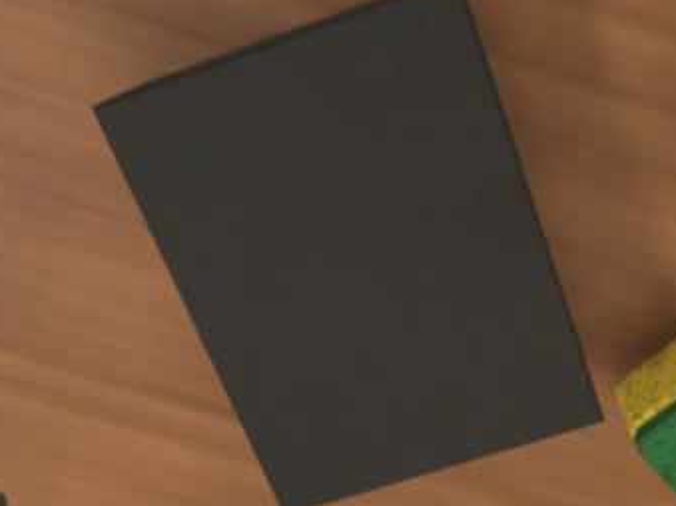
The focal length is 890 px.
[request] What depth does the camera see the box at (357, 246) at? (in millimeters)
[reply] Roughly 166 millimetres
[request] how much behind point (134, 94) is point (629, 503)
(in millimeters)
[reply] Roughly 50 millimetres
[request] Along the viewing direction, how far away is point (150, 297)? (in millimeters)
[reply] Roughly 207 millimetres
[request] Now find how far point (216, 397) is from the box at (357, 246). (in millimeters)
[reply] Roughly 67 millimetres
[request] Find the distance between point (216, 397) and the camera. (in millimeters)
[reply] Roughly 214 millimetres
